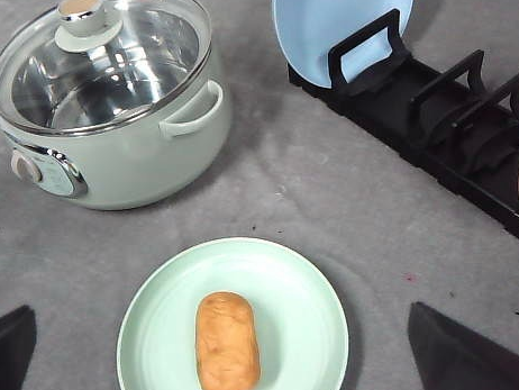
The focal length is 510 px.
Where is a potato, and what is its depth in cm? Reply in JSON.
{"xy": [226, 341], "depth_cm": 41.0}
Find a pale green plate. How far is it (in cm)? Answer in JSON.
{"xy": [300, 324], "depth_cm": 45.3}
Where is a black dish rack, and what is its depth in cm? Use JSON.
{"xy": [418, 98], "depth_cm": 51.0}
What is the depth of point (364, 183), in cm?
54.7
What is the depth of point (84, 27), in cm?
48.5
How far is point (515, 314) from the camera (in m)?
0.436
